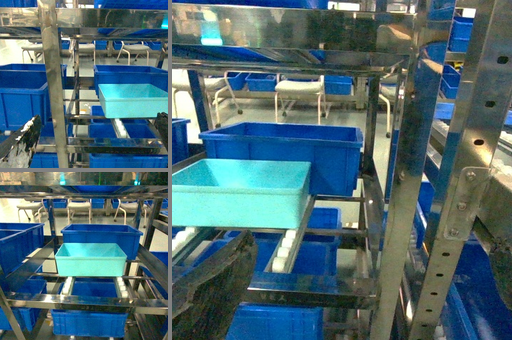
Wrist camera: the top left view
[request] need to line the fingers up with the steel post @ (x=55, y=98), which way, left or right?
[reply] Hmm, left.
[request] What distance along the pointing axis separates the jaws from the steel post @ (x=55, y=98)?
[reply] Estimated 0.254 m.
